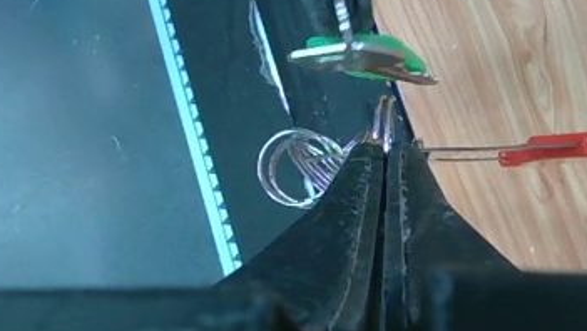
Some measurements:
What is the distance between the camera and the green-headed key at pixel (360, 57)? About 15.4 cm
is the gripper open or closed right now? closed, or very nearly
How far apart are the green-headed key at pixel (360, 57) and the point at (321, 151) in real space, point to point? About 26.2 cm
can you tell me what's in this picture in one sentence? a black gripper is reaching in near some metal rings and shiny metal items with green and red parts, over a dark surface and light wood grain.
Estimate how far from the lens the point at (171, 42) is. About 45.3 cm
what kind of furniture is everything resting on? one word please table
